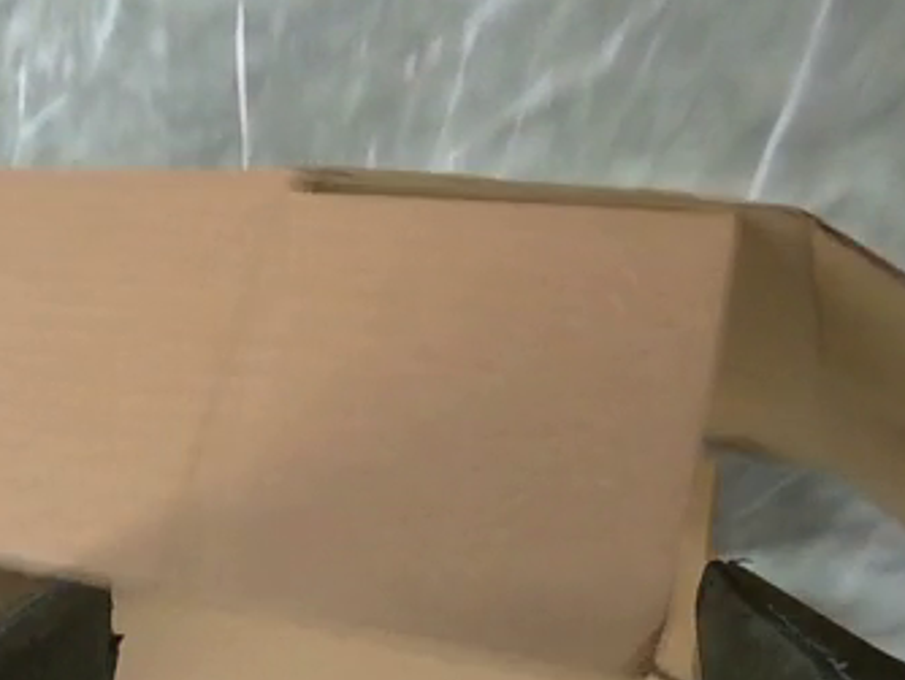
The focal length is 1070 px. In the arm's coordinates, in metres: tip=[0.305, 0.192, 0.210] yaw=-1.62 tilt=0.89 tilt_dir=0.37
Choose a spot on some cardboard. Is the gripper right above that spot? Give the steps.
Cardboard: at (386, 415)
Where the gripper would land: (401, 590)
Offset right in the image ≈ 0.007 m
Offset up in the image ≈ 0.025 m
Image right, in the arm's axes = (cos(yaw), sin(yaw)) = (cos(-1.62), sin(-1.62)) = (-0.049, -0.999)
Image up, in the arm's axes = (-sin(yaw), cos(yaw)) = (0.999, -0.049)
Move = offset right * image right + offset up * image up = 0.007 * (-0.049, -0.999) + 0.025 * (0.999, -0.049) = (0.025, -0.008) m
New position = tip + move = (0.305, 0.192) + (0.025, -0.008) = (0.330, 0.184) m
Length of the move = sqrt(0.025^2 + (-0.008)^2) = 0.026 m
Lined up (within 0.02 m)? 0.026 >= 0.02, so no
